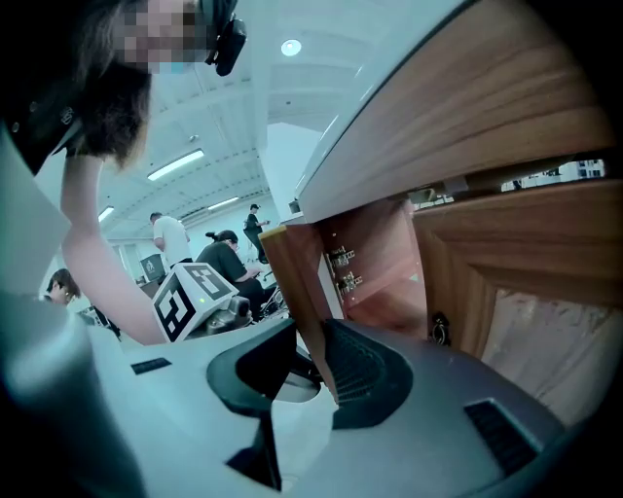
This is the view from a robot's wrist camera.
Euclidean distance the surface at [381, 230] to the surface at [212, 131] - 10.4 feet.
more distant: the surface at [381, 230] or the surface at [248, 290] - The surface at [248, 290].
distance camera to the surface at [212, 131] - 6.3 feet.
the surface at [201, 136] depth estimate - 6.1 feet.
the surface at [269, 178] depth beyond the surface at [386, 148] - 9.4 feet.
